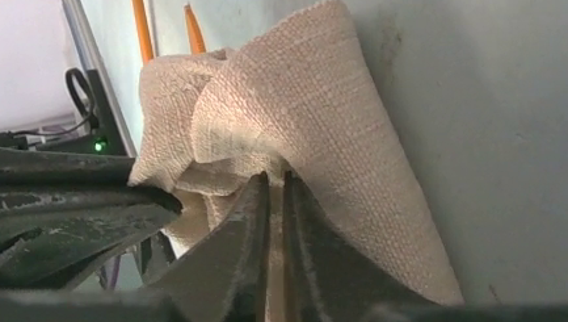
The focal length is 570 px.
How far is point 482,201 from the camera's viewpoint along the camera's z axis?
0.105 m

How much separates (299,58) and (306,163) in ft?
0.071

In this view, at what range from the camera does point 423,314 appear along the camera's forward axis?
0.108ft

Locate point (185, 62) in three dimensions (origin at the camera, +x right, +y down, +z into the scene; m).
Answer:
(-0.024, -0.024, 0.136)

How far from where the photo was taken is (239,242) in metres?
0.097

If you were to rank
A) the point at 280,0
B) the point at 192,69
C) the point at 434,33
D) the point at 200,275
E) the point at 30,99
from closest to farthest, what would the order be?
the point at 200,275 < the point at 434,33 < the point at 192,69 < the point at 280,0 < the point at 30,99

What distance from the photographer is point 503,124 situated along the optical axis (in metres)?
0.096

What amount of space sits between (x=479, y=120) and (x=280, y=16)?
0.079m

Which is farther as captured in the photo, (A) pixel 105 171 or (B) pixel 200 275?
(A) pixel 105 171

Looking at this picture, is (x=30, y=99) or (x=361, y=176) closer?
(x=361, y=176)

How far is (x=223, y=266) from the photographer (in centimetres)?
8.7

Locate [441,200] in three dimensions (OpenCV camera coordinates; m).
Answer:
(0.032, 0.008, 0.115)

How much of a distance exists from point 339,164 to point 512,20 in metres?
0.043

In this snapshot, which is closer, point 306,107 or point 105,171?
point 306,107

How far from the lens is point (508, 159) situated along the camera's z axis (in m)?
0.096

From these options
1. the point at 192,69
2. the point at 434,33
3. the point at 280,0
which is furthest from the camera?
the point at 280,0

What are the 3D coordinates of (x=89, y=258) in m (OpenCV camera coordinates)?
(-0.056, 0.027, 0.164)

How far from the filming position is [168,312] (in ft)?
0.108

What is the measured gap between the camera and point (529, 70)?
8.8 centimetres

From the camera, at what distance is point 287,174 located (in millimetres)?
133

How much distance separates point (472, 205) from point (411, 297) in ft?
0.112

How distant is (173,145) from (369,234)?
0.055 m

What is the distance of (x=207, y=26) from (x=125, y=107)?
0.239 metres
